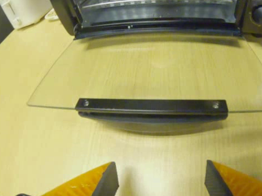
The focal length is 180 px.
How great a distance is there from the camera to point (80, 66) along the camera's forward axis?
26.2cm

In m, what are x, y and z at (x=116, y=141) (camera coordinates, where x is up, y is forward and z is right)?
(-0.050, 0.180, -0.016)

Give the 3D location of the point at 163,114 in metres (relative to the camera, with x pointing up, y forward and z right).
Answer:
(-0.016, 0.152, 0.027)

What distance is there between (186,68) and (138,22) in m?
0.103

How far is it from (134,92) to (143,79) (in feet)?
0.080

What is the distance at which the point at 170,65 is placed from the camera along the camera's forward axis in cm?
22.9

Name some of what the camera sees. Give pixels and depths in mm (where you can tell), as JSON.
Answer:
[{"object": "black handle", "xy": [152, 107], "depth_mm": 146}, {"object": "round wooden table", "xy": [17, 140], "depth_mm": 205}, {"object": "white box-like appliance", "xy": [25, 1]}]

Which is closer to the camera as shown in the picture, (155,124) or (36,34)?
(155,124)

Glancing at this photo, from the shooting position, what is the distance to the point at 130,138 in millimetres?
179

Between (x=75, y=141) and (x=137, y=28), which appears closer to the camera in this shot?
(x=75, y=141)

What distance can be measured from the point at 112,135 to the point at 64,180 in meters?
0.079

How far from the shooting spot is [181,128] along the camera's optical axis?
16.7 cm

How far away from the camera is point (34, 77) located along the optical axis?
27.4cm

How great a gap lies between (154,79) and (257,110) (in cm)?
13.2

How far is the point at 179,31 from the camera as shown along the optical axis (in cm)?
23.3

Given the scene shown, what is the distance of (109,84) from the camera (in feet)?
0.750

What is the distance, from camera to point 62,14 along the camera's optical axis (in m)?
0.228

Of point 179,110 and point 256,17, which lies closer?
point 179,110
